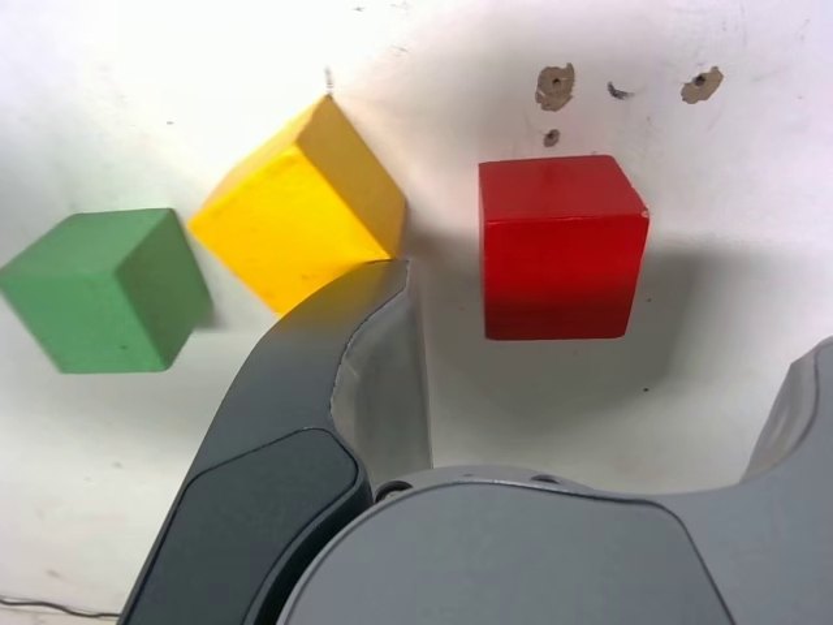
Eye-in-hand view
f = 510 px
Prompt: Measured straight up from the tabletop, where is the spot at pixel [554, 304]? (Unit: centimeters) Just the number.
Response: 4.1

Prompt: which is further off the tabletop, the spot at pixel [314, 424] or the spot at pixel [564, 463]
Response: spot at pixel [314, 424]

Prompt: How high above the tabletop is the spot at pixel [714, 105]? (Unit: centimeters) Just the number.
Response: 0.0

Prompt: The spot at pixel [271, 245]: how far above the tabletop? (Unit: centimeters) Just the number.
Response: 4.0

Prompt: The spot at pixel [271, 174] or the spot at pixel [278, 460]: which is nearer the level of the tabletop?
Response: spot at pixel [271, 174]

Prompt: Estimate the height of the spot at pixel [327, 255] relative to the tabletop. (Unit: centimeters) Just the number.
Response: 4.0

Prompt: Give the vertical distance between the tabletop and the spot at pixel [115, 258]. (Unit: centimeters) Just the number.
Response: 3.2

